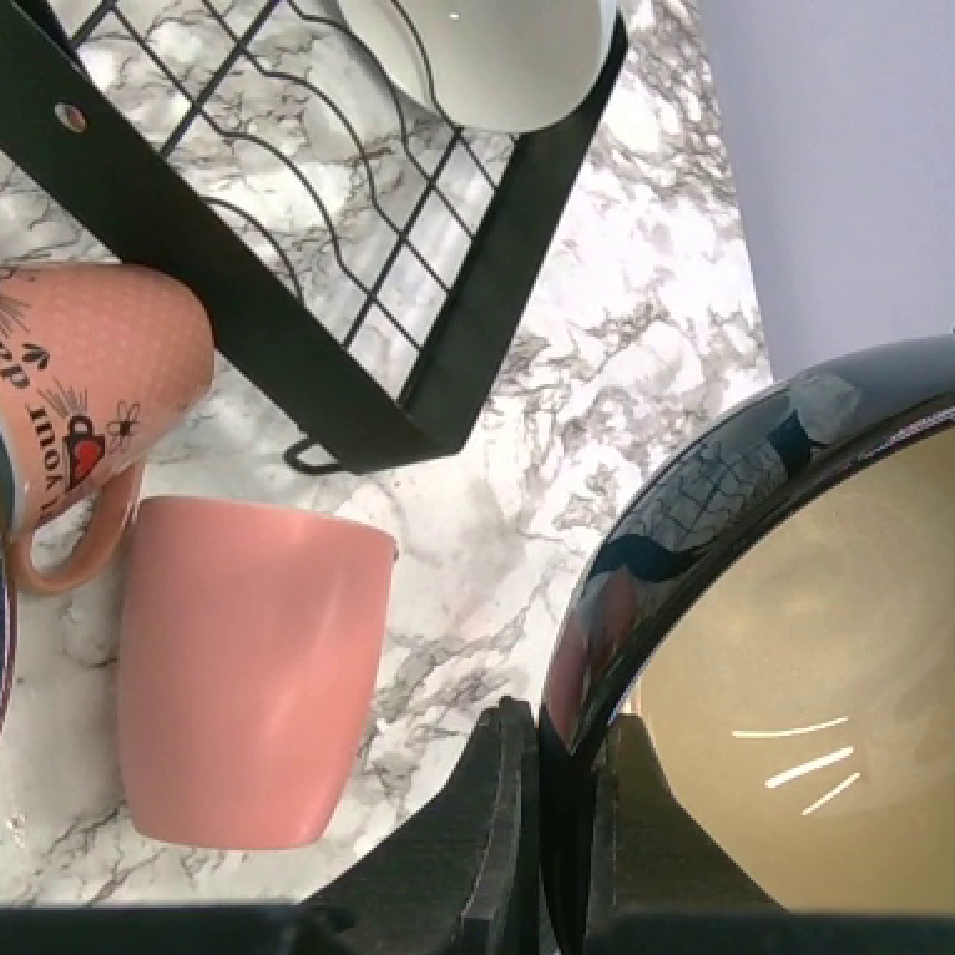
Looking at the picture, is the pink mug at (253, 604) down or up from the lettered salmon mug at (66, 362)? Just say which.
down
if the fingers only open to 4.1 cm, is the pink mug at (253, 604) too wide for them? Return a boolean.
true
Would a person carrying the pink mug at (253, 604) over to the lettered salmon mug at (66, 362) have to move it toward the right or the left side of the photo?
left
